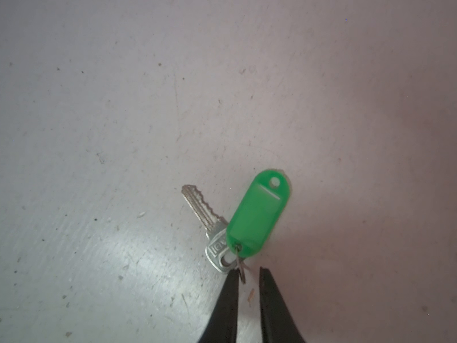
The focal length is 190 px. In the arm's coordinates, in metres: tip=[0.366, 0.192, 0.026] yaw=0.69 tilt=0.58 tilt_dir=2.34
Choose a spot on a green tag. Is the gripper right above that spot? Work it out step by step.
Green tag: at (257, 217)
Spot straight below the gripper: (250, 267)
Gap right in the picture: about 0.004 m
Gap up in the picture: about 0.028 m
Picture right, in the arm's axes = (cos(yaw), sin(yaw)) = (cos(0.69), sin(0.69)) = (0.771, 0.637)
Picture up, in the arm's axes = (-sin(yaw), cos(yaw)) = (-0.637, 0.771)
Move = gap right * picture right + gap up * picture up = 0.004 * (0.771, 0.637) + 0.028 * (-0.637, 0.771) = (-0.015, 0.024) m
New position = tip + move = (0.366, 0.192) + (-0.015, 0.024) = (0.351, 0.216) m
Length of the move = sqrt((-0.015)^2 + 0.024^2) = 0.028 m
Lined up (within 0.02 m)? 0.028 >= 0.02, so no
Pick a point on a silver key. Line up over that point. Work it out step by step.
Silver key: at (203, 210)
Spot straight below the gripper: (250, 267)
Gap right in the picture: about -0.029 m
Gap up in the picture: about 0.031 m
Picture right, in the arm's axes = (cos(yaw), sin(yaw)) = (cos(0.69), sin(0.69)) = (0.771, 0.637)
Picture up, in the arm's axes = (-sin(yaw), cos(yaw)) = (-0.637, 0.771)
Move = gap right * picture right + gap up * picture up = -0.029 * (0.771, 0.637) + 0.031 * (-0.637, 0.771) = (-0.042, 0.005) m
New position = tip + move = (0.366, 0.192) + (-0.042, 0.005) = (0.324, 0.197) m
Length of the move = sqrt((-0.042)^2 + 0.005^2) = 0.042 m
Already lined up (within 0.02 m)? 0.042 >= 0.02, so no
